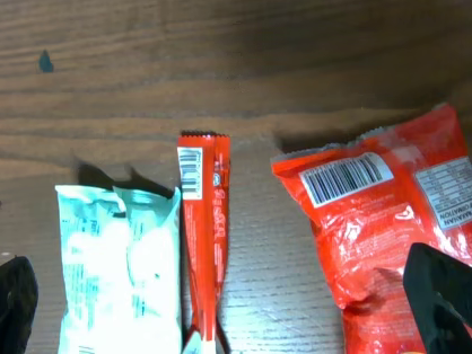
If we only count the gripper's forward direction, how far is the red bar wrapper at pixel (203, 150) from the fingertips?
A) 58 millimetres
B) 89 millimetres
C) 137 millimetres
C
How much more must the gripper move forward for its fingers to be level with the pale green packet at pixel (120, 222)?
A) 109 millimetres
B) 64 millimetres
A
